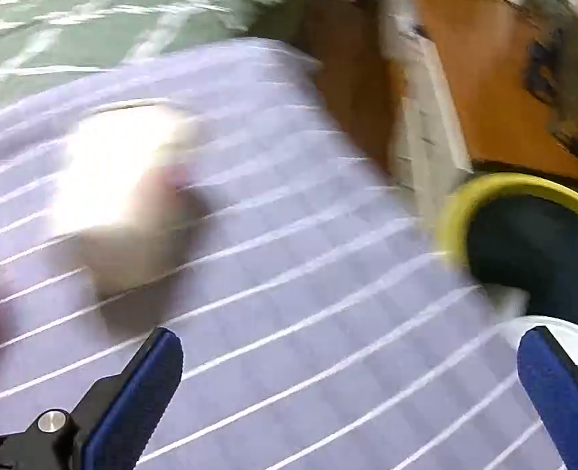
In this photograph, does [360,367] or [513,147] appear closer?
[360,367]

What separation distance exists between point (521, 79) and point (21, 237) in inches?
37.04

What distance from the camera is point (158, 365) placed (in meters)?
0.10

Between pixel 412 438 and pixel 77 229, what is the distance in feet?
0.58

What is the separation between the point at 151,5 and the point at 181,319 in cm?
90.7

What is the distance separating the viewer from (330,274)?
0.733ft

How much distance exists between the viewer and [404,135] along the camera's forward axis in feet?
3.54

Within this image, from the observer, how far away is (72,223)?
17.5 centimetres

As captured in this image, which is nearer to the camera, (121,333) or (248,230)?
(121,333)

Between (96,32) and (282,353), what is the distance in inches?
34.07

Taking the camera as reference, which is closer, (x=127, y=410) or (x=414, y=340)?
(x=127, y=410)

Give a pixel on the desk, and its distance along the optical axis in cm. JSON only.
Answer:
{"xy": [321, 383], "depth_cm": 18.4}

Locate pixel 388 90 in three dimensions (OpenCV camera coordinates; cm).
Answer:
(44.8, -67.0, 180.1)

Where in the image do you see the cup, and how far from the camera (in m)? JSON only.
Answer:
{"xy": [125, 208], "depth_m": 0.178}

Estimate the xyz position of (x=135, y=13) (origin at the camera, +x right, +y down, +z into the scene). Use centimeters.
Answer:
(-37.1, -49.8, 81.3)

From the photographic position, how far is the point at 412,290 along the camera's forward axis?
21.7 cm

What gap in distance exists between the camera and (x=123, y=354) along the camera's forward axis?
0.616ft

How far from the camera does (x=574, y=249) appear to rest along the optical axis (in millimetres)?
369

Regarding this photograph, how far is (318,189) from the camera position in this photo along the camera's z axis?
261 millimetres
